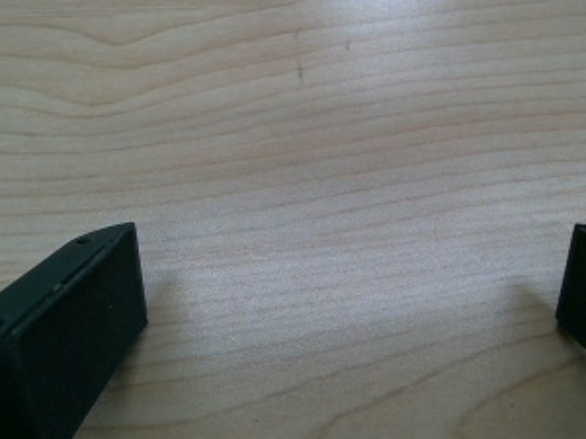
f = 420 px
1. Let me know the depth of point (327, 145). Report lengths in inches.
I'd estimate 4.5 in.
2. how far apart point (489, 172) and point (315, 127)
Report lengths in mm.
~48 mm
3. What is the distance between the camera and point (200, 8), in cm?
Maybe 13.9 cm.
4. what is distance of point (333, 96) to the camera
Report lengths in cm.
12.2 cm.
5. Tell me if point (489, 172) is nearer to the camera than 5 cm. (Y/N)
N
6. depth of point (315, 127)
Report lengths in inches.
Approximately 4.6 in.
